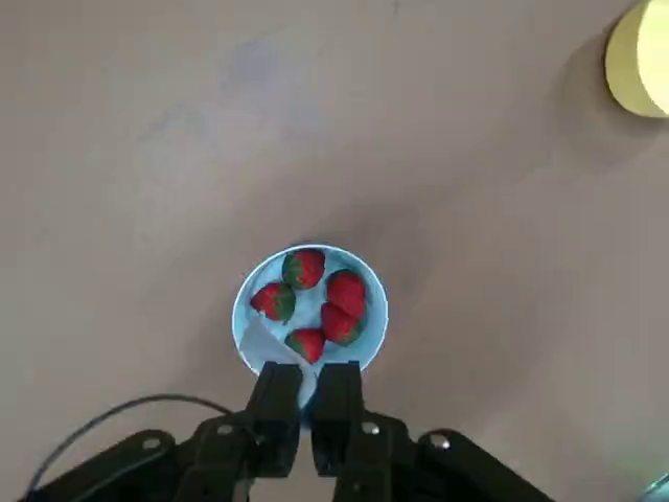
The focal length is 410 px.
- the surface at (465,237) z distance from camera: 36.8 cm
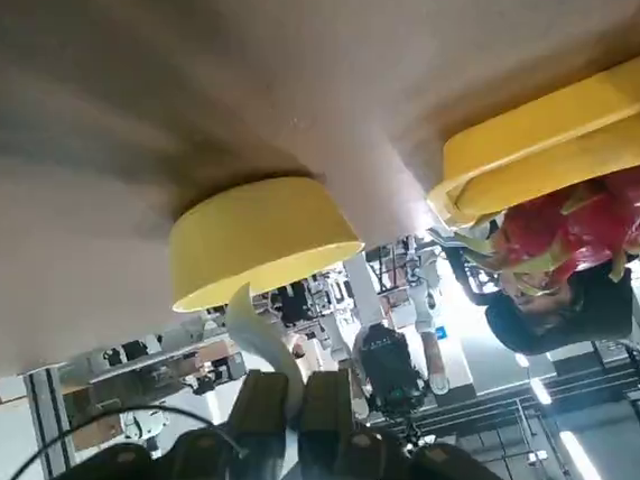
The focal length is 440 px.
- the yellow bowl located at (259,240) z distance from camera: 21.0 cm
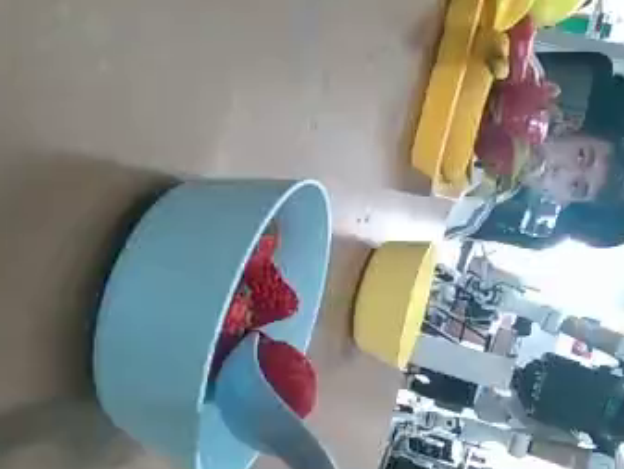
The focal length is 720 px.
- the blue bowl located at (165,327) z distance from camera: 21.7 cm
